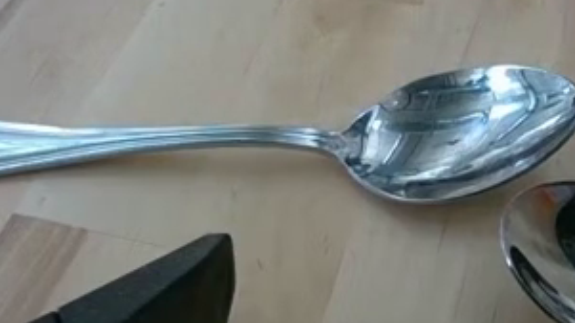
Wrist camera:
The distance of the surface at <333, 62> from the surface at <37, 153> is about 8.6cm.
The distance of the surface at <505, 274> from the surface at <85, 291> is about 10.2cm.
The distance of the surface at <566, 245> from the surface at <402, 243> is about 4.1cm.
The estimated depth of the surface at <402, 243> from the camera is 15.1cm.
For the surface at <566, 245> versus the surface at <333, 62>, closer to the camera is the surface at <566, 245>.
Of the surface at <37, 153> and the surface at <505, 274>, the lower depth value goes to the surface at <505, 274>.
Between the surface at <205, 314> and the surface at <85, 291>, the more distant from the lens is the surface at <85, 291>.
